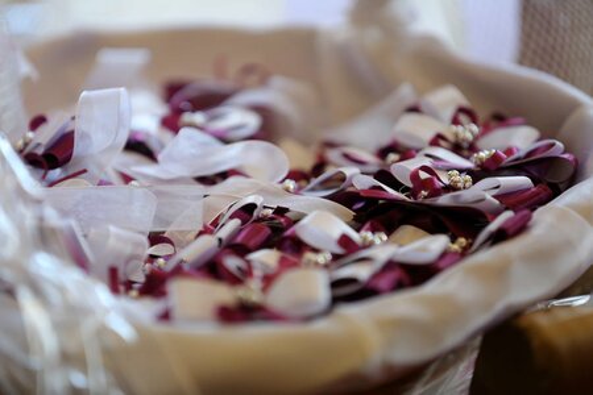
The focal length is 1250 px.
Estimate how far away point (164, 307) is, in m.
0.483
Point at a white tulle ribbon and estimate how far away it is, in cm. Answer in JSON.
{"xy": [276, 298], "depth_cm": 47.9}
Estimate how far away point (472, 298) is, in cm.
48.2
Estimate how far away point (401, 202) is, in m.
0.577
